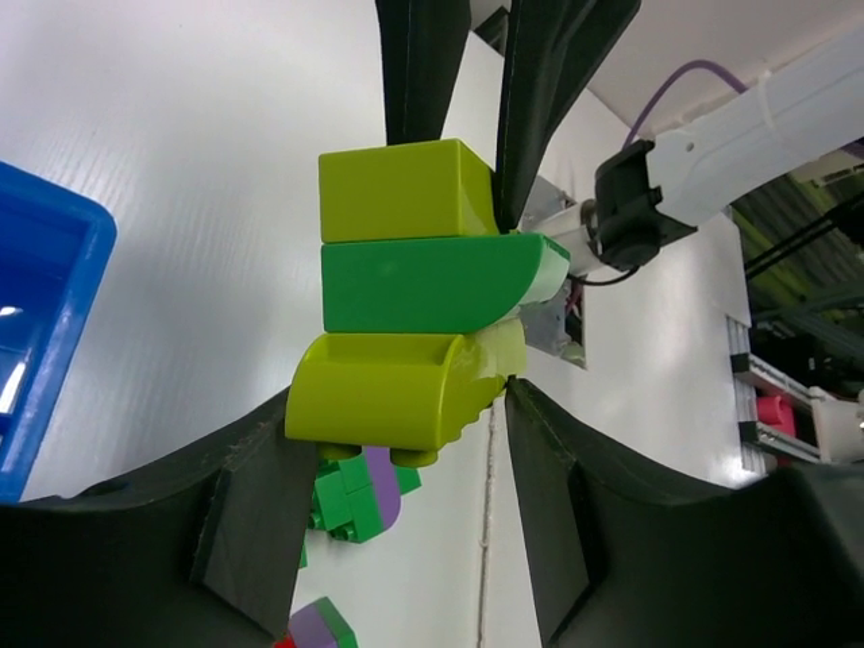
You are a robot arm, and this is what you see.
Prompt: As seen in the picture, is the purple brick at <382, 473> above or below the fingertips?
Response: Below.

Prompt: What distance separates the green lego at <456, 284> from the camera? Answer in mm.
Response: 106 millimeters.

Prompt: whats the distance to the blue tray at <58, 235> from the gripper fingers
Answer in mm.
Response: 195 millimeters.

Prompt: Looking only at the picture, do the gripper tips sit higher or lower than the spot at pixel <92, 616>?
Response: Higher.

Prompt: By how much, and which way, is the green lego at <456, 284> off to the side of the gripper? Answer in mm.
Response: Right 11 millimeters.

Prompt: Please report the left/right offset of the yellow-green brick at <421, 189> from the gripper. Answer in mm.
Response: Right 4 millimeters.

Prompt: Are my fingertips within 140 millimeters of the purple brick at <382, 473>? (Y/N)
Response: N.

